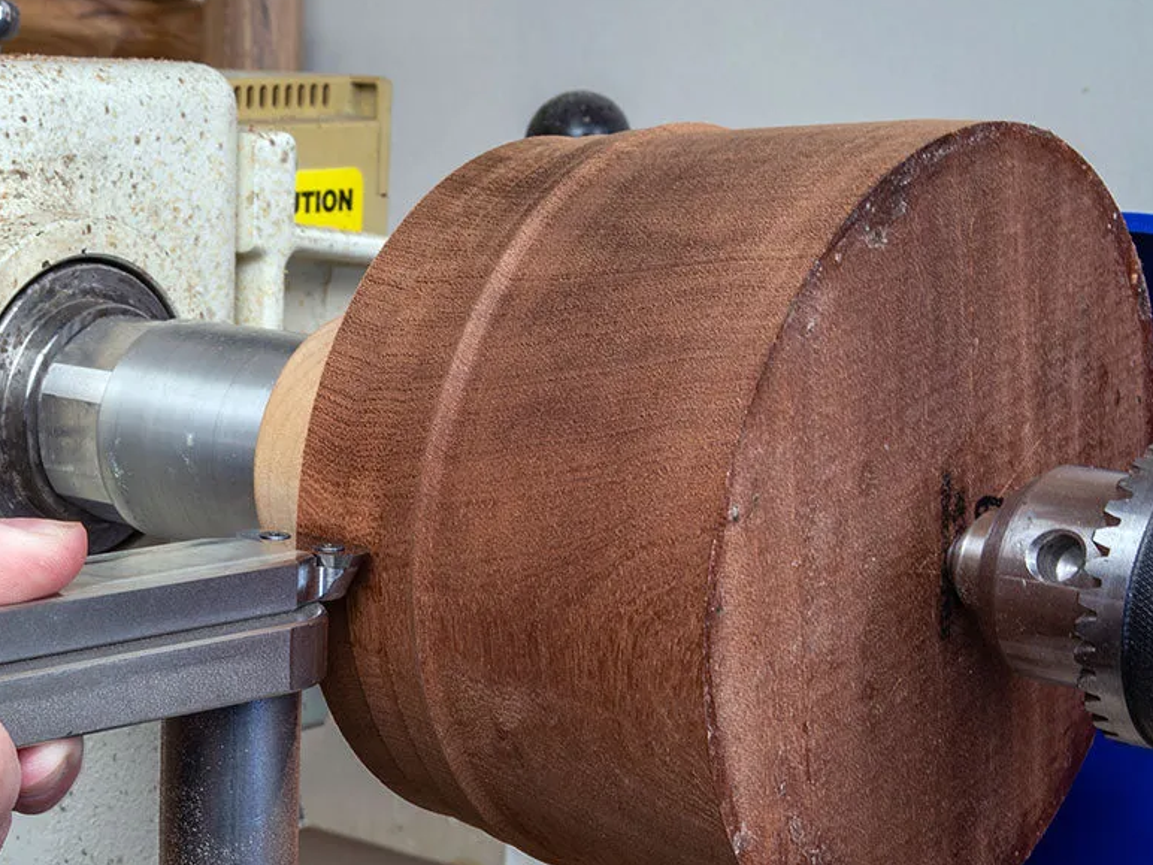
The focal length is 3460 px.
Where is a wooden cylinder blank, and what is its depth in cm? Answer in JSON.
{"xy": [723, 508], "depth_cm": 75.4}
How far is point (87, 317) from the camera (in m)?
0.992
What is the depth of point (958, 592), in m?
0.825
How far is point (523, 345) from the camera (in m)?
0.794
